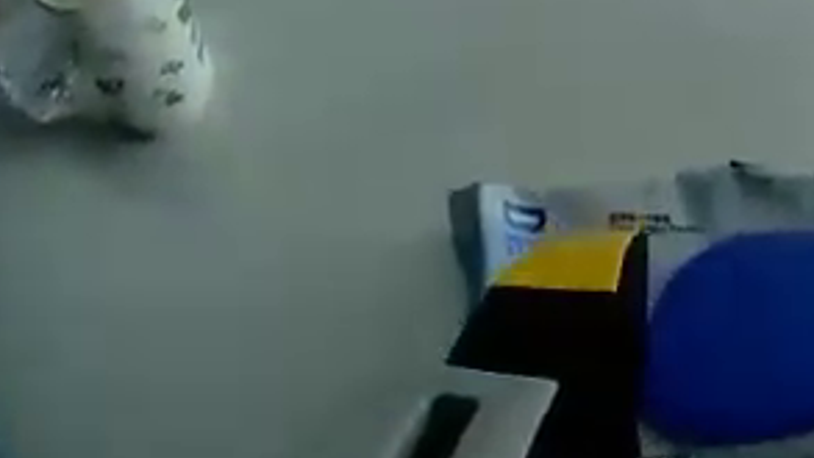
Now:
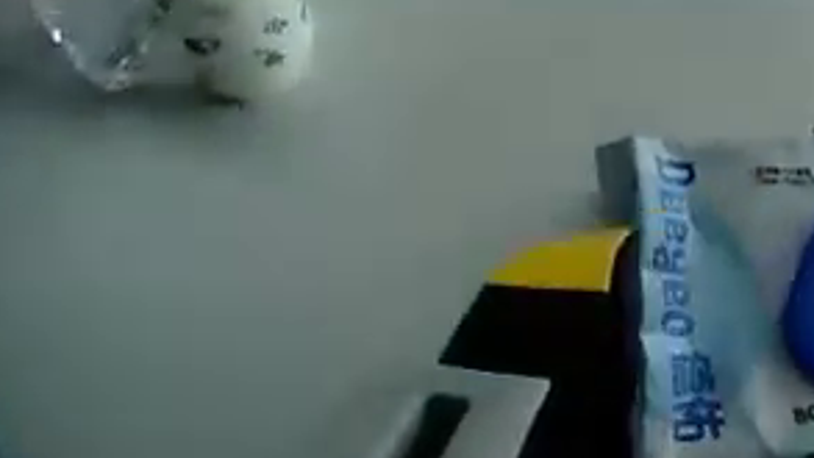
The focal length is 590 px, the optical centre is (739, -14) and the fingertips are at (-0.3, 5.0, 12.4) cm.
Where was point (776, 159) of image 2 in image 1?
[633, 205]
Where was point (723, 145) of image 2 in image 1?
[578, 190]
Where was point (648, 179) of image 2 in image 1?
[494, 224]
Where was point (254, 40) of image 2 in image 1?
[153, 81]
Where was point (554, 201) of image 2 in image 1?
[418, 241]
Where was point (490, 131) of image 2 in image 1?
[364, 171]
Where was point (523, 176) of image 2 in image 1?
[393, 215]
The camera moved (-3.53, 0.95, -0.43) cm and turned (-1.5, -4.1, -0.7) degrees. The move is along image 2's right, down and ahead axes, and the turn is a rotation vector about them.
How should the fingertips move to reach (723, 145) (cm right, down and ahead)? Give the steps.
In image 1: (578, 190)
Lens distortion: too large to triangulate
Estimated depth: about 19.2 cm
Right of the camera = (x - centre x) * depth / focal length = (723 - 739) * 19.2 / 590 = -0.5 cm
Down from the camera = (y - centre y) * depth / focal length = (145 - (-14)) * 19.2 / 590 = 5.2 cm
From the fingertips = (right, down, depth) - fingertips = (-0.5, 5.2, 19.2) - (-0.3, 5.0, 12.4) = (-0.2, 0.2, 6.8) cm
Would closing now pinch that exact spot? no
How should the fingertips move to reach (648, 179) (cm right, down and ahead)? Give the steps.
In image 1: (494, 224)
Lens distortion: too large to triangulate
Estimated depth: about 16.6 cm
Right of the camera: about -2.7 cm
Down from the camera: about 5.7 cm
From the fingertips = (right, down, depth) - fingertips = (-2.7, 5.7, 16.6) - (-0.3, 5.0, 12.4) = (-2.4, 0.7, 4.2) cm
Would closing now pinch that exact spot? no
